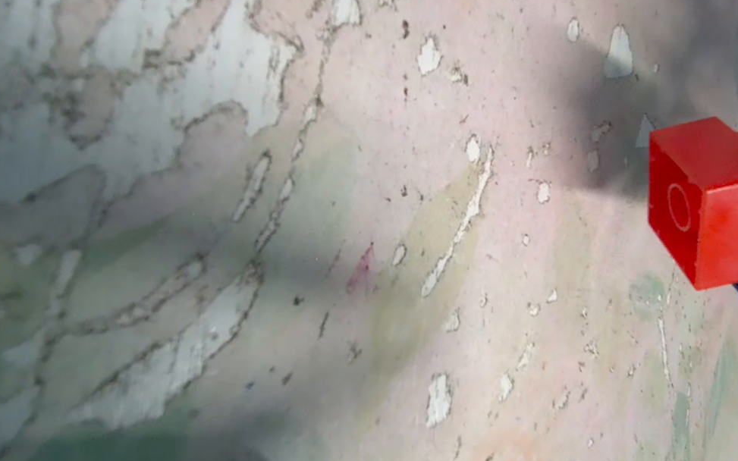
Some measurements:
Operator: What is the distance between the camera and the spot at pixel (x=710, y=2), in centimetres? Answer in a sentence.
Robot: The picture puts the spot at pixel (x=710, y=2) at a depth of 20.9 centimeters.
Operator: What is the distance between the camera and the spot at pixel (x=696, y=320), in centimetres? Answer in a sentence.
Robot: The picture puts the spot at pixel (x=696, y=320) at a depth of 23.8 centimeters.
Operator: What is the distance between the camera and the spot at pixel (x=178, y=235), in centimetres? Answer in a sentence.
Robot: The picture puts the spot at pixel (x=178, y=235) at a depth of 8.5 centimeters.
